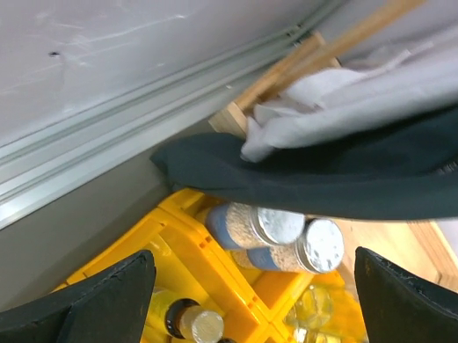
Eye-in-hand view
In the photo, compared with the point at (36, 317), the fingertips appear higher.
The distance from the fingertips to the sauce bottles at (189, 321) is 15 cm.
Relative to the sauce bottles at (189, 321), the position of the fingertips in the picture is higher.
